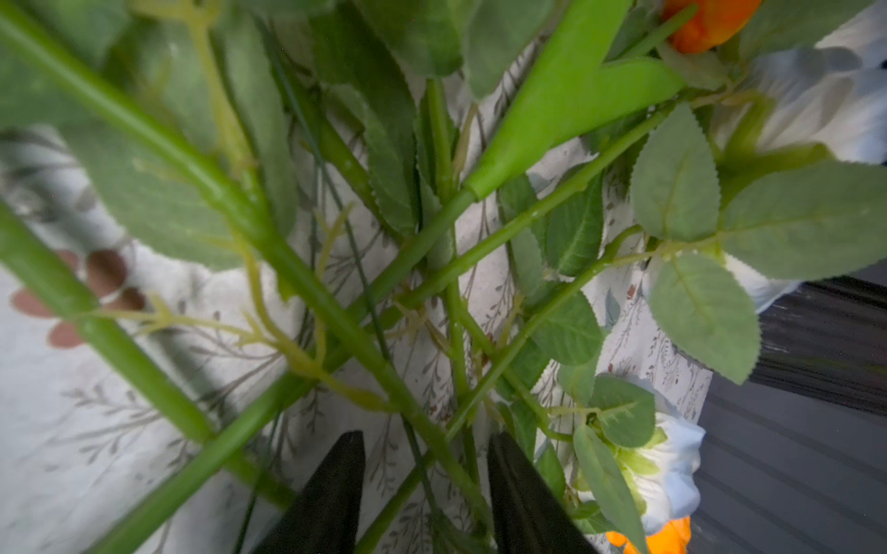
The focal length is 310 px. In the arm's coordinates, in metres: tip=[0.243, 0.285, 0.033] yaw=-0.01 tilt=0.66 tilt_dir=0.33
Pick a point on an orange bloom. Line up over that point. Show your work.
Orange bloom: at (719, 20)
Where the gripper would land: (396, 407)
Gap right in the image ≈ 0.125 m
Gap up in the image ≈ 0.130 m
Image right, in the arm's axes = (cos(yaw), sin(yaw)) = (cos(-0.01), sin(-0.01)) = (1.000, -0.010)
Image up, in the arm's axes = (-sin(yaw), cos(yaw)) = (0.010, 1.000)
Move = gap right * image right + gap up * image up = 0.125 * (1.000, -0.010) + 0.130 * (0.010, 1.000) = (0.126, 0.129) m
New position = tip + move = (0.243, 0.285) + (0.126, 0.129) = (0.369, 0.414) m
Distance to move = sqrt(0.126^2 + 0.129^2) = 0.180 m
Lined up before moving (within 0.02 m)? 0.180 >= 0.02, so no
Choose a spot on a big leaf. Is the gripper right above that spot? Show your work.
Big leaf: at (700, 304)
Where the gripper would land: (396, 407)
Gap right in the image ≈ 0.109 m
Gap up in the image ≈ 0.030 m
Image right, in the arm's axes = (cos(yaw), sin(yaw)) = (cos(-0.01), sin(-0.01)) = (1.000, -0.010)
Image up, in the arm's axes = (-sin(yaw), cos(yaw)) = (0.010, 1.000)
Move = gap right * image right + gap up * image up = 0.109 * (1.000, -0.010) + 0.030 * (0.010, 1.000) = (0.109, 0.029) m
New position = tip + move = (0.243, 0.285) + (0.109, 0.029) = (0.352, 0.314) m
Distance to move = sqrt(0.109^2 + 0.029^2) = 0.113 m
Lined up (within 0.02 m)? 0.113 >= 0.02, so no
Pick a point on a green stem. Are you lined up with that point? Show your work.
Green stem: at (66, 295)
Where the gripper would land: (396, 407)
Gap right in the image ≈ -0.069 m
Gap up in the image ≈ 0.055 m
Image right, in the arm's axes = (cos(yaw), sin(yaw)) = (cos(-0.01), sin(-0.01)) = (1.000, -0.010)
Image up, in the arm's axes = (-sin(yaw), cos(yaw)) = (0.010, 1.000)
Move = gap right * image right + gap up * image up = -0.069 * (1.000, -0.010) + 0.055 * (0.010, 1.000) = (-0.068, 0.056) m
New position = tip + move = (0.243, 0.285) + (-0.068, 0.056) = (0.175, 0.341) m
Distance to move = sqrt((-0.068)^2 + 0.056^2) = 0.088 m
Lined up (within 0.02 m)? 0.088 >= 0.02, so no
